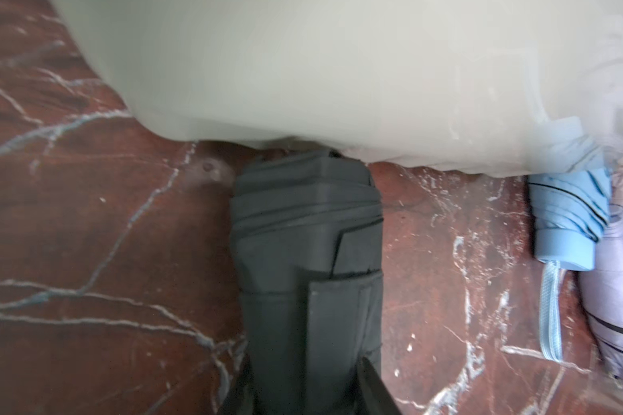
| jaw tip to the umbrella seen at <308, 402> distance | 2.4 centimeters |
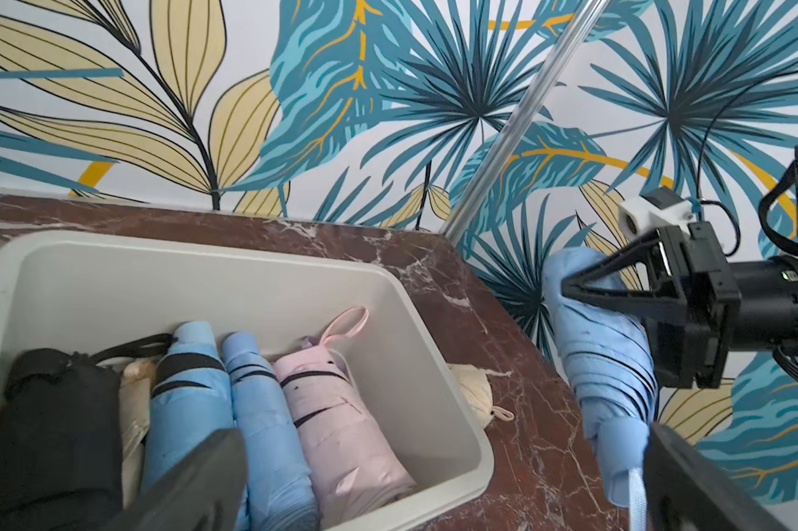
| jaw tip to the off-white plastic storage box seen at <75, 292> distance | 29.9 centimeters |
